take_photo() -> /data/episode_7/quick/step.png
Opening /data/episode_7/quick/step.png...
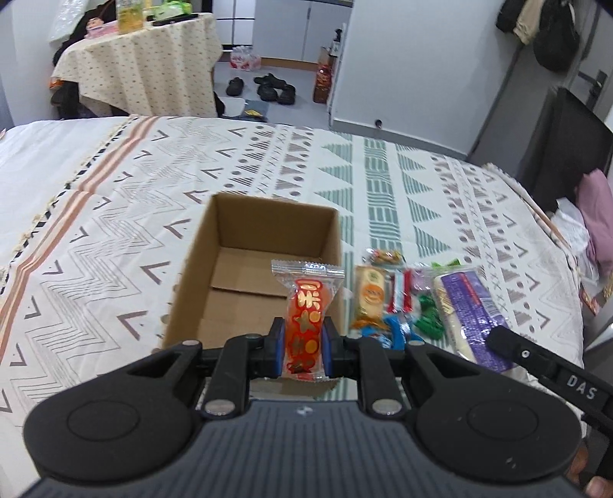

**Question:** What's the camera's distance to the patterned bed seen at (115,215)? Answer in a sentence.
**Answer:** Along the camera's viewing axis, the patterned bed seen at (115,215) is 41.3 centimeters out.

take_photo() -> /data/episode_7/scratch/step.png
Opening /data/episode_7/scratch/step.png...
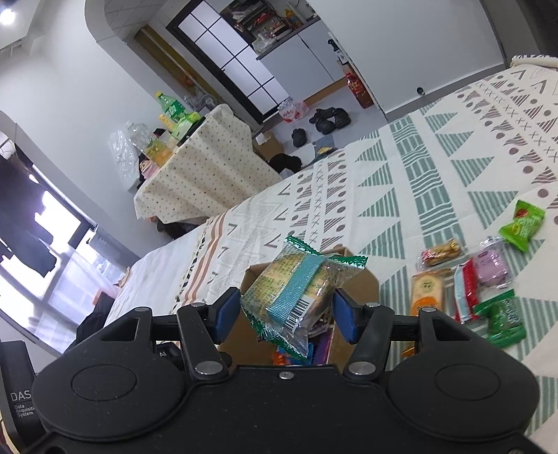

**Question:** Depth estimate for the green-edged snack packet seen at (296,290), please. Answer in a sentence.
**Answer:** The camera sees the green-edged snack packet seen at (296,290) at a depth of 12.6 centimeters.

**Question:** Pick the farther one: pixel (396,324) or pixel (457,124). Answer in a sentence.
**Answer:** Comparing pixel (396,324) with pixel (457,124), the object at greater depth is pixel (457,124).

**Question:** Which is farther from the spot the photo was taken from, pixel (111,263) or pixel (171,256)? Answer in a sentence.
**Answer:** Given pixel (111,263) and pixel (171,256), the farther one from the lens is pixel (111,263).

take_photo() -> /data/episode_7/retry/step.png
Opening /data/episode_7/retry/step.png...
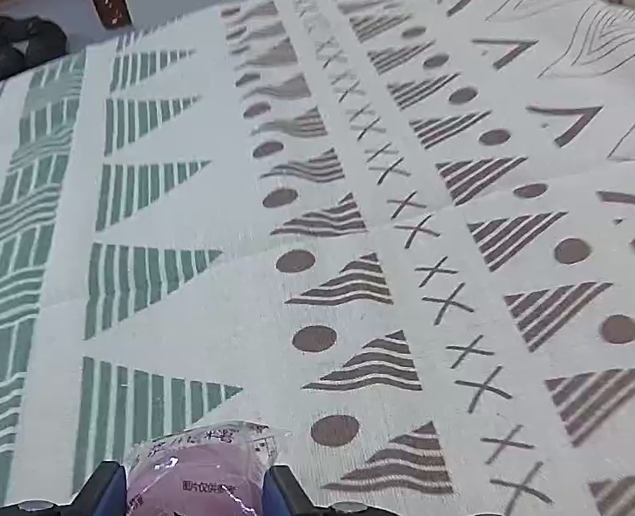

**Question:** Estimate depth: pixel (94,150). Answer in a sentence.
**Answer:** The camera is separated from pixel (94,150) by 41.4 centimeters.

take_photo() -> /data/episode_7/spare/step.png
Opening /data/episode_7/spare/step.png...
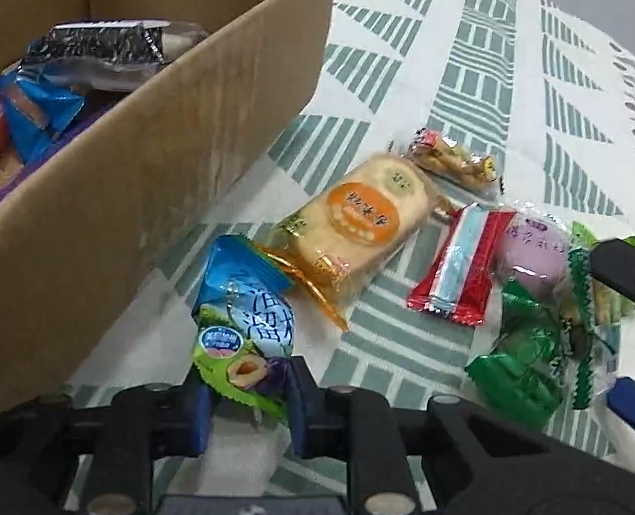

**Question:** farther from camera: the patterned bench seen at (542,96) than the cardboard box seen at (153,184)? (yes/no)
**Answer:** yes

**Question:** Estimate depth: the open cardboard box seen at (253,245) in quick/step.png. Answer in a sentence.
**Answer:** The scene depth at the open cardboard box seen at (253,245) in quick/step.png is 37.9 centimeters.

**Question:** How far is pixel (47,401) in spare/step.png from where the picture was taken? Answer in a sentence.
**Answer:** Relative to the camera, pixel (47,401) in spare/step.png sits at a depth of 8.3 centimeters.

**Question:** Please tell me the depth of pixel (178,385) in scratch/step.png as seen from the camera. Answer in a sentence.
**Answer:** Measured from the camera, pixel (178,385) in scratch/step.png is 4.7 centimeters away.

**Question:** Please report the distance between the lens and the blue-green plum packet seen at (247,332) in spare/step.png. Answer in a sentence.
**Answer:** The z-distance from the camera to the blue-green plum packet seen at (247,332) in spare/step.png is 13.1 centimeters.

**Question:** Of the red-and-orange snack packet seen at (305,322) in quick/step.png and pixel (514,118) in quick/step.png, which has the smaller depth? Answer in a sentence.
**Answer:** Depth-wise, of the red-and-orange snack packet seen at (305,322) in quick/step.png and pixel (514,118) in quick/step.png, the nearer is the red-and-orange snack packet seen at (305,322) in quick/step.png.

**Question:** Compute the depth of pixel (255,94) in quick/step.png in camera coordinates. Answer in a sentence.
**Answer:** The distance from the camera to pixel (255,94) in quick/step.png is 176.1 centimeters.

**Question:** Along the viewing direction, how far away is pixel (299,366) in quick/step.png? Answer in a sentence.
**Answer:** The distance from the camera to pixel (299,366) in quick/step.png comes out to 13.1 centimeters.

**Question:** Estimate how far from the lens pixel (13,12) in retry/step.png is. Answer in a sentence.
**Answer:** In camera coordinates, pixel (13,12) in retry/step.png has a depth of 215.4 centimeters.

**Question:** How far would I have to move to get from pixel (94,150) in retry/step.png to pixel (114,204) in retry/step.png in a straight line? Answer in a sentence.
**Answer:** The straight-line distance between pixel (94,150) in retry/step.png and pixel (114,204) in retry/step.png is 7.3 centimeters.

